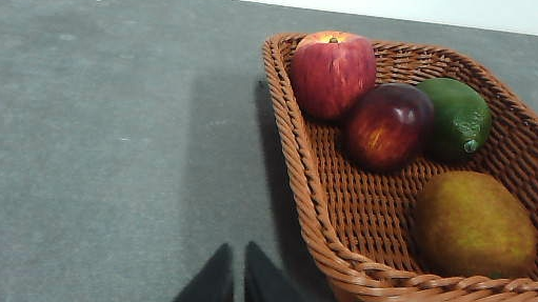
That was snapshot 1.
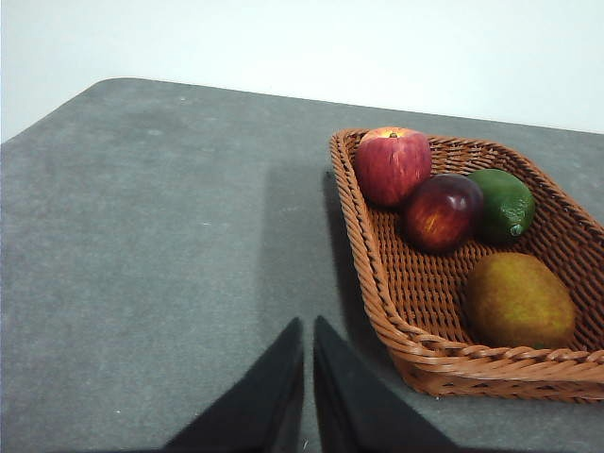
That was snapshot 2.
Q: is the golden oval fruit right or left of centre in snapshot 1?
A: right
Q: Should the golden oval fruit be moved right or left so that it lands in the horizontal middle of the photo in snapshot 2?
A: left
